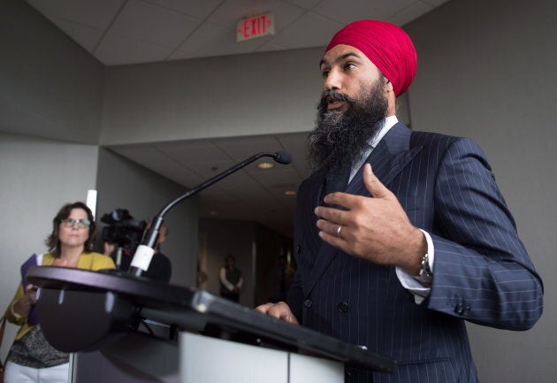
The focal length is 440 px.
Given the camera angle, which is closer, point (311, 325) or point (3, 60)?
point (311, 325)

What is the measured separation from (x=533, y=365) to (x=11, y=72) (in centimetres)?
431

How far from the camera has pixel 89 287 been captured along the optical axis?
480mm

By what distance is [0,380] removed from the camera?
2.15 metres

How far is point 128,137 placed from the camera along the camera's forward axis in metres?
4.57

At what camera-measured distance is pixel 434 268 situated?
0.63 meters

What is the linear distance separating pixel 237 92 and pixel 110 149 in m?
1.56

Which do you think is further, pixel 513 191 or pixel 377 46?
pixel 513 191

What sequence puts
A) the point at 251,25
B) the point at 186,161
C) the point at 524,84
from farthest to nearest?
the point at 186,161
the point at 251,25
the point at 524,84

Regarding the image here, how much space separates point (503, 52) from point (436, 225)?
9.36 ft

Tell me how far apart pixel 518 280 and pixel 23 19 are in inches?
160

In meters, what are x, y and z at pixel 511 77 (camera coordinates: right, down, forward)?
(1.64, -0.80, 3.09)

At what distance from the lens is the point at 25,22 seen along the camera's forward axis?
3559 mm

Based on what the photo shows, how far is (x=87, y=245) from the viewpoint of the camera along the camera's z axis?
2482mm

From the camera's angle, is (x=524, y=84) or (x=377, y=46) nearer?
(x=377, y=46)

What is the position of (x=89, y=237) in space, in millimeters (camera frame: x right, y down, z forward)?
(-1070, 261, 2482)

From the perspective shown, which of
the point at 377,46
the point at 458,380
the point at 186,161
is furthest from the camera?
the point at 186,161

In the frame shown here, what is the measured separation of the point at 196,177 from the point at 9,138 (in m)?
2.32

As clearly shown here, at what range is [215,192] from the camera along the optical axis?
7.27 meters

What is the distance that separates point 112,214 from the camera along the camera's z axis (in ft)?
9.09

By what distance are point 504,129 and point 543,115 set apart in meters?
0.27

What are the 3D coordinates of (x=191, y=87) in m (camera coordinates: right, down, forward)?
(-0.89, -1.07, 4.48)

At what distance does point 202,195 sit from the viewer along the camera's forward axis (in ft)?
24.8
